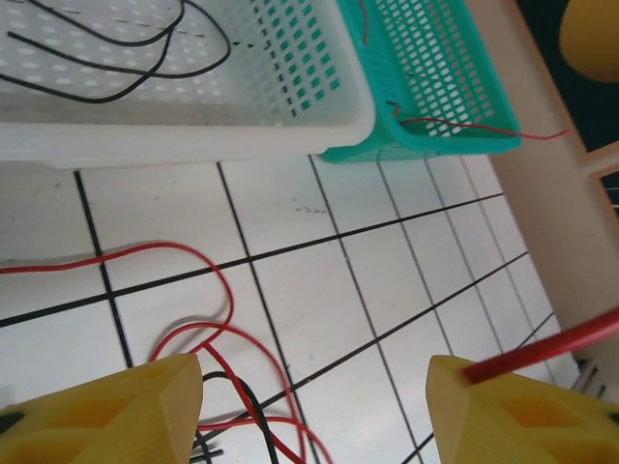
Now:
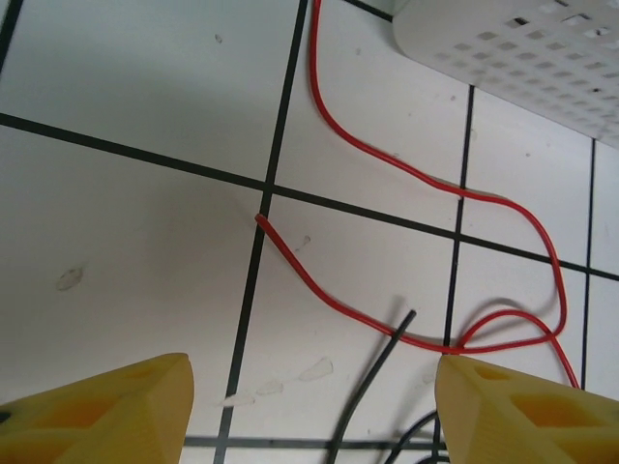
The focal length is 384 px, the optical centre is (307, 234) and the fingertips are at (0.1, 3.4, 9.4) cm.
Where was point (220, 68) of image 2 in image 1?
out of view
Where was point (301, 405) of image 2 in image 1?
out of view
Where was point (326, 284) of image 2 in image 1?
out of view
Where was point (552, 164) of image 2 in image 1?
[185, 195]
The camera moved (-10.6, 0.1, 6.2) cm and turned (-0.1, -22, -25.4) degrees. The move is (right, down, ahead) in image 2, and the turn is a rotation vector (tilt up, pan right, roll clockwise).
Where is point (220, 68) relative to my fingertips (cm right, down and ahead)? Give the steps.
Same point in image 1: out of view, so can't triangulate
Depth ≈ 15.5 cm
Right of the camera = (x - centre x) × depth / focal length = (220 - 307) × 15.5 / 384 = -3.5 cm
Down from the camera = (y - centre y) × depth / focal length = (68 - 234) × 15.5 / 384 = -6.7 cm
From the fingertips = (right, down, depth) - fingertips = (-3.5, -6.7, 15.5) - (0.1, 3.4, 9.4) = (-3.6, -10.1, 6.1) cm
Is that point where the fingertips would close? no
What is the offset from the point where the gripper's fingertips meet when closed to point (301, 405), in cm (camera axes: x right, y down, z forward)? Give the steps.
Same point in image 1: out of view, so can't triangulate
Depth ≈ 15.5 cm
Right of the camera = (x - centre x) × depth / focal length = (301 - 307) × 15.5 / 384 = -0.2 cm
Down from the camera = (y - centre y) × depth / focal length = (405 - 234) × 15.5 / 384 = 6.9 cm
From the fingertips = (right, down, depth) - fingertips = (-0.2, 6.9, 15.5) - (0.1, 3.4, 9.4) = (-0.3, 3.5, 6.1) cm
Is that point where the fingertips would close? no
